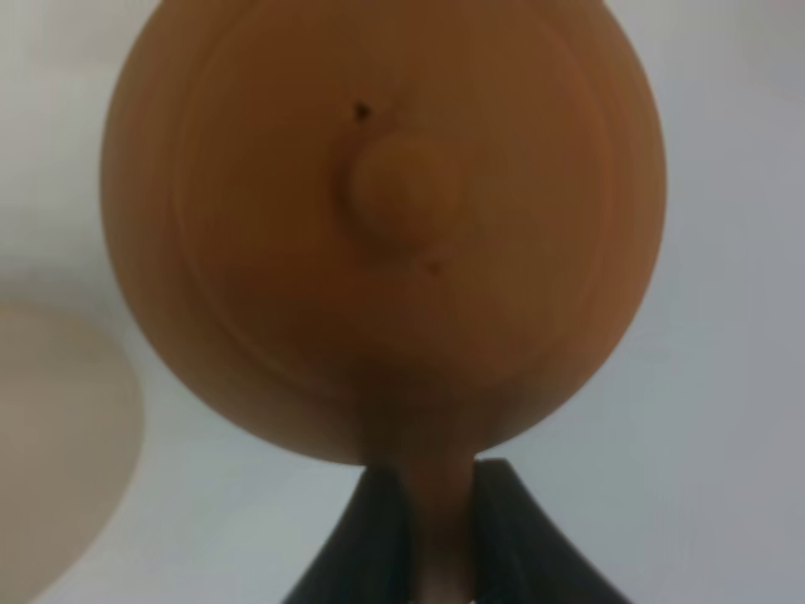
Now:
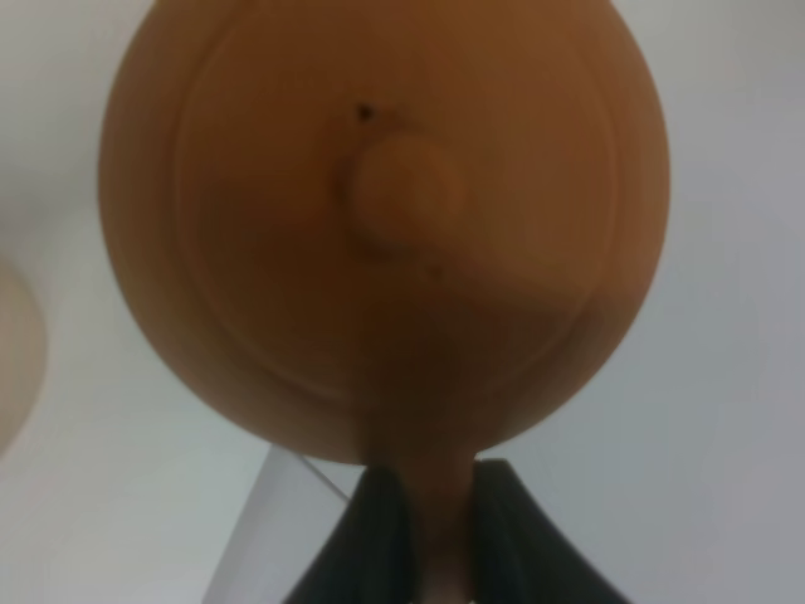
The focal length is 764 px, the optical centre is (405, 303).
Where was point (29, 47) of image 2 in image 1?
[93, 141]
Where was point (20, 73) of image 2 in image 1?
[89, 165]
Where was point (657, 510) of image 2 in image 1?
[775, 520]
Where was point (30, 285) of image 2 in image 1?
[123, 355]
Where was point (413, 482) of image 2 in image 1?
on the gripper
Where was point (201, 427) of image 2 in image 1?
[306, 486]
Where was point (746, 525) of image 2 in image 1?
out of view
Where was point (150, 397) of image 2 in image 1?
[251, 457]
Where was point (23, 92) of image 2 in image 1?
[93, 181]
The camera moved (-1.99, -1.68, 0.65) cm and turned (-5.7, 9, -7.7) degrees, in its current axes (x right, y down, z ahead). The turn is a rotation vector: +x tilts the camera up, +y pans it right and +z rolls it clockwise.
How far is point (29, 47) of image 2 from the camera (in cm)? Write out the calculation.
In image 1: (93, 141)
Lens distortion: small
Without the rotation = (93, 141) rotated by (5.7, -9, 7.7) degrees = (-37, -11)
Parallax in x = -37 - 29 = -66 px
Pixels from centre = -37 - 405 = -442 px
Depth = (focal length * move right - pixels from centre * move ahead) / parallax = (764 * (-1.99) - (-442) * 0.65) / (-66) = (-1520.36 - (-287.3)) / (-66) = -1233.06 / (-66) = 18.7 cm
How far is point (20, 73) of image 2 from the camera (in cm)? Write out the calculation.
In image 1: (89, 165)
Lens distortion: small
Without the rotation = (89, 165) rotated by (5.7, -9, 7.7) degrees = (-44, 15)
Parallax in x = -44 - 20 = -64 px
Pixels from centre = -44 - 405 = -449 px
Depth = (focal length * move right - pixels from centre * move ahead) / parallax = (764 * (-1.99) - (-449) * 0.65) / (-64) = (-1520.36 - (-291.85)) / (-64) = -1228.51 / (-64) = 19.2 cm
